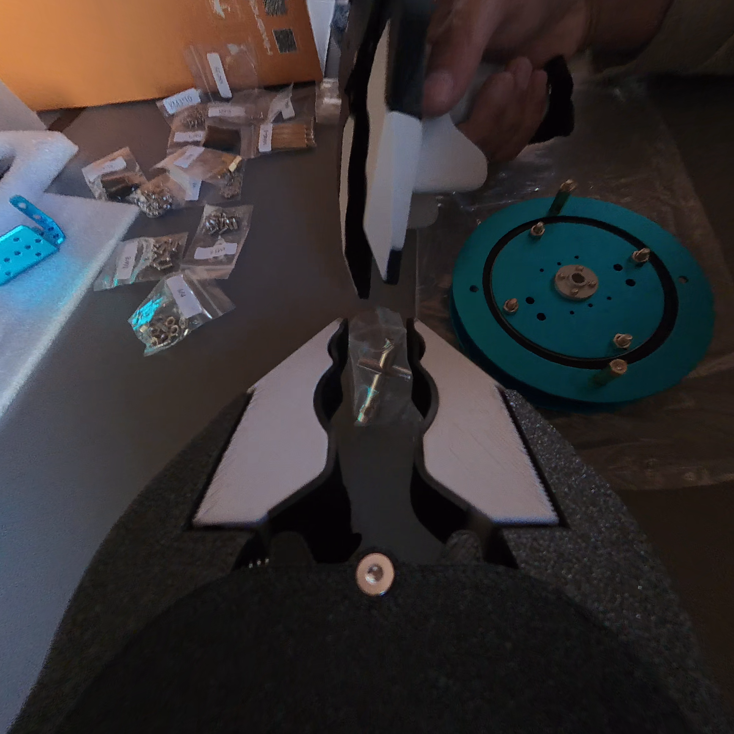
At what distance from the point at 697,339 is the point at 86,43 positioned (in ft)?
1.538

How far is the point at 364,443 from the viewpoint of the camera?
0.174 metres

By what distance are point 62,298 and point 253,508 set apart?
25.0 cm

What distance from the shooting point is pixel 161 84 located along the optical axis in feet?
0.985

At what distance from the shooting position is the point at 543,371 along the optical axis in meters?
0.150

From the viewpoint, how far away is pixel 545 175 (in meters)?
0.224

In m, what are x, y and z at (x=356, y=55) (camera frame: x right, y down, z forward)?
(-0.004, -0.150, 0.158)

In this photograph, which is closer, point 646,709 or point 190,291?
point 646,709

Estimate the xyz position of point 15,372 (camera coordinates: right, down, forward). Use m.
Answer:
(-0.208, 0.002, 0.213)

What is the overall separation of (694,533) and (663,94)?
0.304 metres

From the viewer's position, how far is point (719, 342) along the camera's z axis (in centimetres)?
16.7

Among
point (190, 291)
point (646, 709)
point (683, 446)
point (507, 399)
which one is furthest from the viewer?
point (190, 291)

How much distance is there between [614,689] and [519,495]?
2.9 centimetres

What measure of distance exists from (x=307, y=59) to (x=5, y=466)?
1.155 feet

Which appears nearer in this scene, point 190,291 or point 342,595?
point 342,595

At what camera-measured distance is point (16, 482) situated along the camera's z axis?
0.190 m

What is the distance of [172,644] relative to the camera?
0.047 metres

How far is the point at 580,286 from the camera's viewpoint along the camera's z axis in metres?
0.159

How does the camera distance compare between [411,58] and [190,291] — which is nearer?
[411,58]

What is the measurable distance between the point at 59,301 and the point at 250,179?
152 millimetres

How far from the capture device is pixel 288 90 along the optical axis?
0.275m

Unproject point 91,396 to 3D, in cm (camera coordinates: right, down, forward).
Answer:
(-15.8, 1.6, 20.5)

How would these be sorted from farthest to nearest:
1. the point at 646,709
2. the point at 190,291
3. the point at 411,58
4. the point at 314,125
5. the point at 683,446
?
the point at 314,125, the point at 190,291, the point at 683,446, the point at 411,58, the point at 646,709
